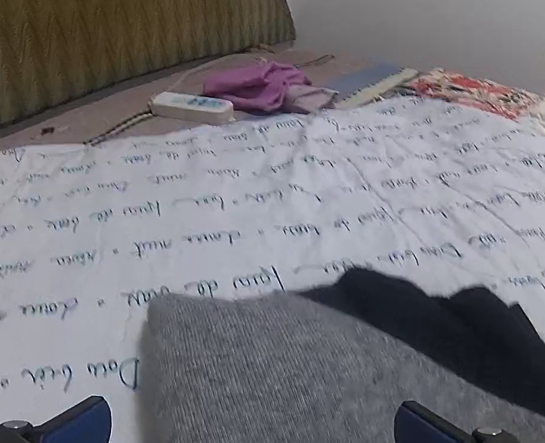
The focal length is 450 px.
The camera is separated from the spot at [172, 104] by 0.881m.
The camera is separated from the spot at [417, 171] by 0.528m.
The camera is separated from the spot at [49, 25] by 0.942m.
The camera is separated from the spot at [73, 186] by 0.482m.
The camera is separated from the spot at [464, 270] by 0.349m.
